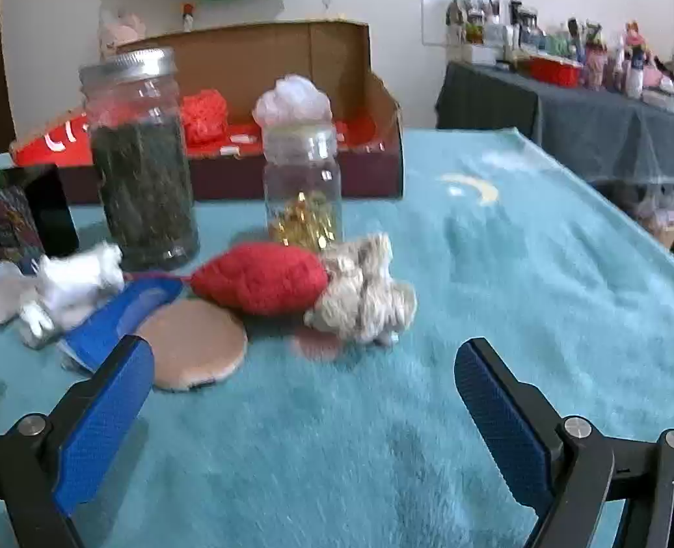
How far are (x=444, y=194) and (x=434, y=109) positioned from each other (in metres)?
1.177

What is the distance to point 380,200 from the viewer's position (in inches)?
12.24

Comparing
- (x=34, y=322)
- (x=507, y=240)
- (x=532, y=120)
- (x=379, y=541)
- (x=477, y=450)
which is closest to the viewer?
(x=379, y=541)

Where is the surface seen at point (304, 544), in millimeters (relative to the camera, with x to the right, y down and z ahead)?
(-8, 84, 103)

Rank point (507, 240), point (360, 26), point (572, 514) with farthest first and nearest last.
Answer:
1. point (360, 26)
2. point (507, 240)
3. point (572, 514)

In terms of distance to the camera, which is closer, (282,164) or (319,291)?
(319,291)

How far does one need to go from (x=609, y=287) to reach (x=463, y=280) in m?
0.099

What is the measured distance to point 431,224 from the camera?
0.277 m

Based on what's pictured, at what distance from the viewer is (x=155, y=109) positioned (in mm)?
180

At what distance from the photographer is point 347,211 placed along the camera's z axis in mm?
293

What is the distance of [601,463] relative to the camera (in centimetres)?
5.9

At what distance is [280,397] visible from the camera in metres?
0.153

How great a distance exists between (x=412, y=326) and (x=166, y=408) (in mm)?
117

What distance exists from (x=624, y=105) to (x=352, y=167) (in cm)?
85.3

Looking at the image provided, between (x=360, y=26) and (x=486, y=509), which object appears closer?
(x=486, y=509)

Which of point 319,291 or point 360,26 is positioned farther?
point 360,26

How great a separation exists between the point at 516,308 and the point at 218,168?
22.4cm

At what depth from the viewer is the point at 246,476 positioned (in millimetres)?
123

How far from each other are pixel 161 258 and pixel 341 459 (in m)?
0.157

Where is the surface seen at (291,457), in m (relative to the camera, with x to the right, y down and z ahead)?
(-0.015, 0.065, 0.131)

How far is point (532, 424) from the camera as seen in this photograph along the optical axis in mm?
74

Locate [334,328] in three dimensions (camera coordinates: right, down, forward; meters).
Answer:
(-0.001, 0.022, 0.159)

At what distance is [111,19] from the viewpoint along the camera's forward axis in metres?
1.090
